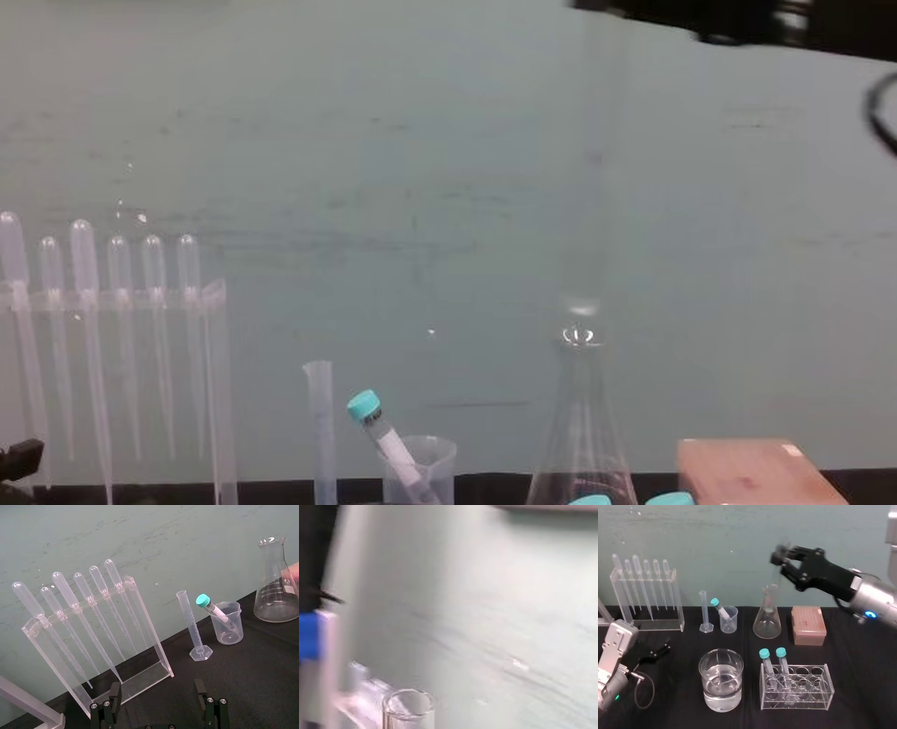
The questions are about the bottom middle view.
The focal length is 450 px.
### Would you say the surface at <554, 584> is behind the surface at <330, 548>, depth-wise, from the camera's view? Write 1 for yes and 0 for no.
0

### between the surface at <460, 670> and the surface at <354, 587> which is further from camera
Tell me briefly.
The surface at <354, 587>, I'd say.

### Between the surface at <572, 536> and the surface at <354, 587>, how far is it? Measure in m. Tell me briefly.
~0.74 metres

### From this vantage point, how far off is the surface at <342, 580>? Measure in m. Tell me briefly.
1.39 metres or so.

### The surface at <554, 584> and the surface at <330, 548>: distance? Measure in m. Tell me briefly.
Roughly 0.73 metres.

### From the camera's point of view, is the surface at <572, 536> more than 0.6 metres away? Write 1 for yes and 0 for no.
1

